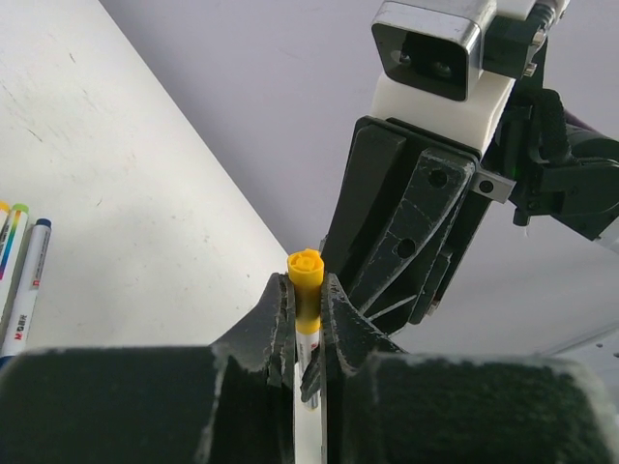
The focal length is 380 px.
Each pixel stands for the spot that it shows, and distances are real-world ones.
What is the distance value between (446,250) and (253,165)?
18.84 inches

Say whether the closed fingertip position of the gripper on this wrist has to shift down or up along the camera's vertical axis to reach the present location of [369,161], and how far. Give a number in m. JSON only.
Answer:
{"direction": "up", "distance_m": 0.051}

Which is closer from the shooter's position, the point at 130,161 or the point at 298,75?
the point at 130,161

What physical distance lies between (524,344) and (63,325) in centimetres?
71.6

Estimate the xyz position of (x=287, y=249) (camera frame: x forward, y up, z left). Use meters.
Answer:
(0.667, -0.025, 0.039)

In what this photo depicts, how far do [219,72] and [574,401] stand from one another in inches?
24.97

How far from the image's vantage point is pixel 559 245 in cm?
61.5

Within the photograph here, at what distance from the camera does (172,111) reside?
54.1 centimetres

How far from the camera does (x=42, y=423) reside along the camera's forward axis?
0.098ft

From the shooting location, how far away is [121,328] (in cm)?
27.1

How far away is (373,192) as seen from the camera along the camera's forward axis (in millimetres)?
171

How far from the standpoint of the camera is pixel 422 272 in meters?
0.187

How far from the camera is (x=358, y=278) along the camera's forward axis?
0.564ft

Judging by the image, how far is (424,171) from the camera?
0.526ft

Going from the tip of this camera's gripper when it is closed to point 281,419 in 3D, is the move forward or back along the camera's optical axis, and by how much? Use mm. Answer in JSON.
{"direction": "back", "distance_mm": 64}

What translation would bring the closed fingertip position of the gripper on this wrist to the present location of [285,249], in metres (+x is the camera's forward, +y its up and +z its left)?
(0.518, -0.007, 0.042)

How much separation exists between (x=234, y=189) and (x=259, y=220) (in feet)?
0.206

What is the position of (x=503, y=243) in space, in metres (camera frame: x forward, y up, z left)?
(0.622, -0.012, -0.319)

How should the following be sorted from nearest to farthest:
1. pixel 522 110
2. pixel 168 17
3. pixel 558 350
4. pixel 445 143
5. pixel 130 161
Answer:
pixel 445 143 → pixel 522 110 → pixel 130 161 → pixel 168 17 → pixel 558 350

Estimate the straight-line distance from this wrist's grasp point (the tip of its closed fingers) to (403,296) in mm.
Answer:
66

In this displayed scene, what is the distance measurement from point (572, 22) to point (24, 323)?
0.663m

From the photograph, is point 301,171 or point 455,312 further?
point 455,312

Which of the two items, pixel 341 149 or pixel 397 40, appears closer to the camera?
pixel 397 40

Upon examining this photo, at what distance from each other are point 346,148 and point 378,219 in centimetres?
45.0

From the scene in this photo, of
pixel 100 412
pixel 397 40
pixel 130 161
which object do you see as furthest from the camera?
pixel 130 161

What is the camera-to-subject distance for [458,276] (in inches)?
25.53

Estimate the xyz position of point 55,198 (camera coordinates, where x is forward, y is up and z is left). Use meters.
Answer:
(0.283, 0.028, 0.192)
